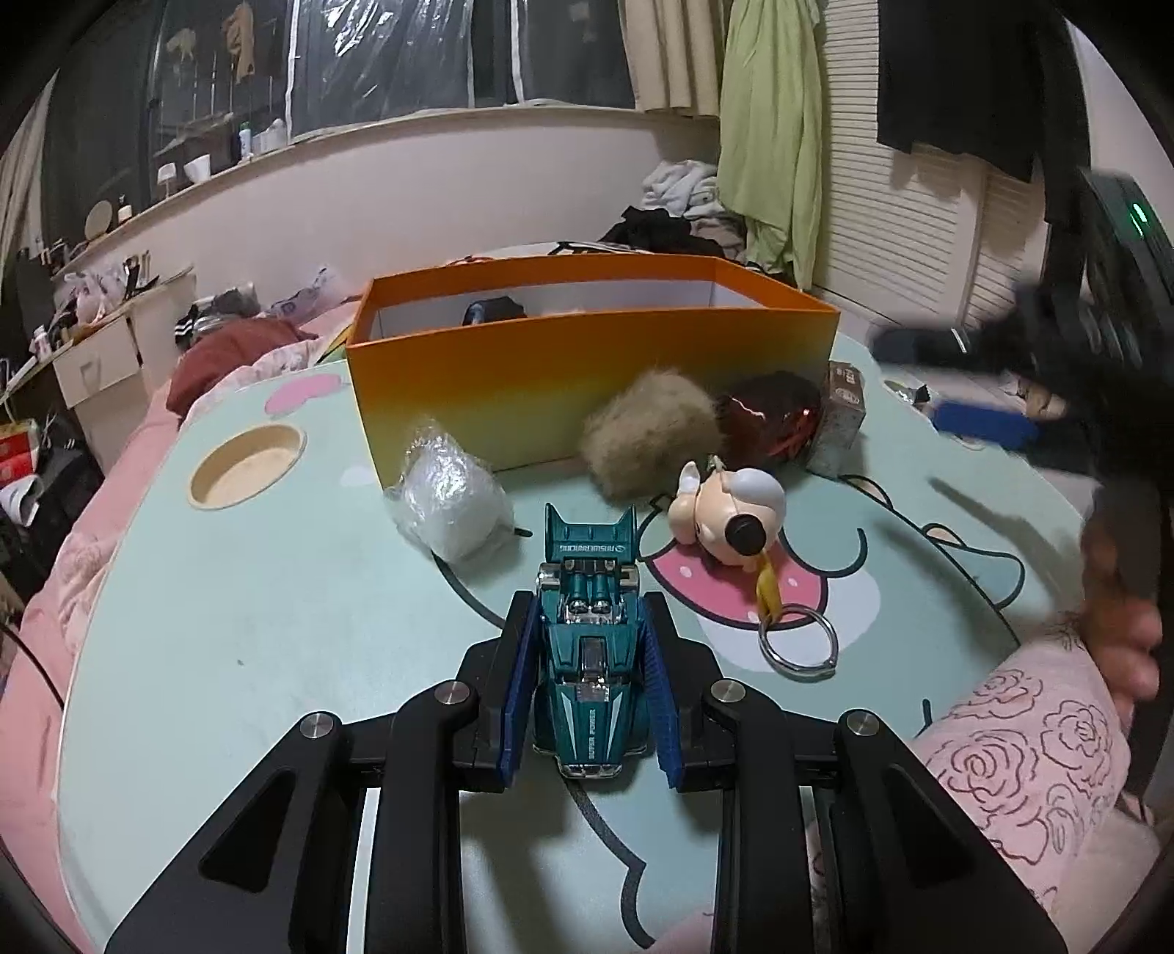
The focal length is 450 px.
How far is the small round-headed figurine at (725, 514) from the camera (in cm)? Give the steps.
Physical size ≈ 2.9 cm
Opposite edges: (712, 555), (741, 469)
Apparent size = √((741 − 712)² + (555 − 469)²) = 91 px
Distance from the camera = focal length × physical size ÷ apparent size = 450 × 2.9 ÷ 91 = 14.3 cm
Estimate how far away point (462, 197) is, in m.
1.145
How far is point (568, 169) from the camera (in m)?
1.176
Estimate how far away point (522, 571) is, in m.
0.151
